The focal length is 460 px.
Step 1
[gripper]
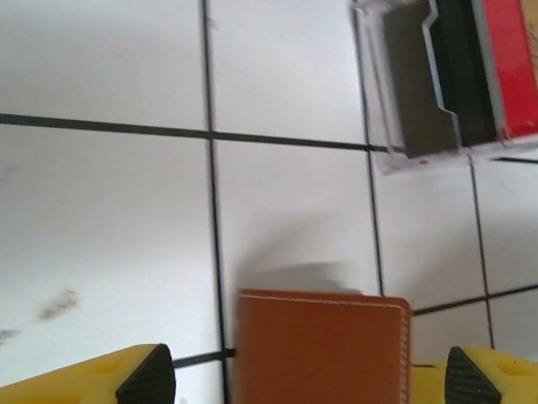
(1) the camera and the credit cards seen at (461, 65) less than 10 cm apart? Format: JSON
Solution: {"answer": false}
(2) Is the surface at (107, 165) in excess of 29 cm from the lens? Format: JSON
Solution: {"answer": false}
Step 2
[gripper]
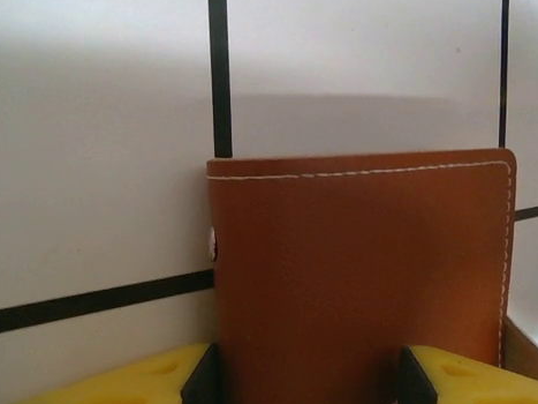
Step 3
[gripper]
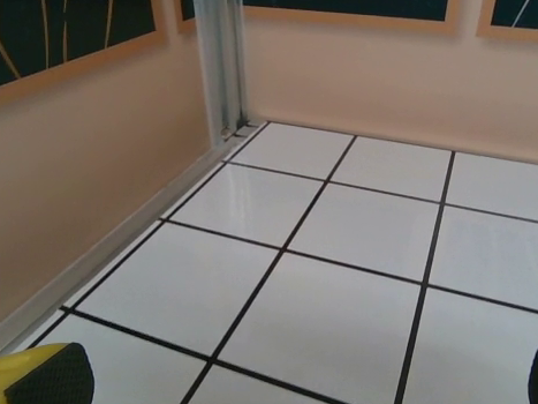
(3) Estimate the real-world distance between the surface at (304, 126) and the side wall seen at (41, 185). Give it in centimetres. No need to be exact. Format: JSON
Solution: {"answer_cm": 27}
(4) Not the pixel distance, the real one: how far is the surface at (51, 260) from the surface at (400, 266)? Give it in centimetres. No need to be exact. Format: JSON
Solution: {"answer_cm": 26}
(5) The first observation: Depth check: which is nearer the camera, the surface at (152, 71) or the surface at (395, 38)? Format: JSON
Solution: {"answer": "surface at (152, 71)"}
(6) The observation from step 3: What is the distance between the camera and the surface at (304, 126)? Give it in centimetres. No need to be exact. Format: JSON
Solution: {"answer_cm": 51}
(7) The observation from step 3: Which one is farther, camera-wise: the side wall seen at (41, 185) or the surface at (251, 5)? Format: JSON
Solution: {"answer": "surface at (251, 5)"}
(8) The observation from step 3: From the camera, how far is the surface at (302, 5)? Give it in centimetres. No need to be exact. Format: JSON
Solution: {"answer_cm": 47}
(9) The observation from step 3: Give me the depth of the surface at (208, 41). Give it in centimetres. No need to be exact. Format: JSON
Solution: {"answer_cm": 50}
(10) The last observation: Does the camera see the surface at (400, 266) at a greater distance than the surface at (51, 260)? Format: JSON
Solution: {"answer": false}
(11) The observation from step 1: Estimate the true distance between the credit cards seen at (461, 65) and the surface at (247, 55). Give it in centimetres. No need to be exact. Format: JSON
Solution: {"answer_cm": 12}
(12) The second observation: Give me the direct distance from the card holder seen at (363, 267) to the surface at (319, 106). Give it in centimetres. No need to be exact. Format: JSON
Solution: {"answer_cm": 4}
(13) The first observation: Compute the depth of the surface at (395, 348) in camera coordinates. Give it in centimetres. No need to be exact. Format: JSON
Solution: {"answer_cm": 17}
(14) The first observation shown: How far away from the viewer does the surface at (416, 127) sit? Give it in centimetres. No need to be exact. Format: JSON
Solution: {"answer_cm": 26}
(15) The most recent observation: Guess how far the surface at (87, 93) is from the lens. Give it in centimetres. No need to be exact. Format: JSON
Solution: {"answer_cm": 37}
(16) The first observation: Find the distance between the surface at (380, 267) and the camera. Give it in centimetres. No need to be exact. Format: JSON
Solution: {"answer_cm": 26}
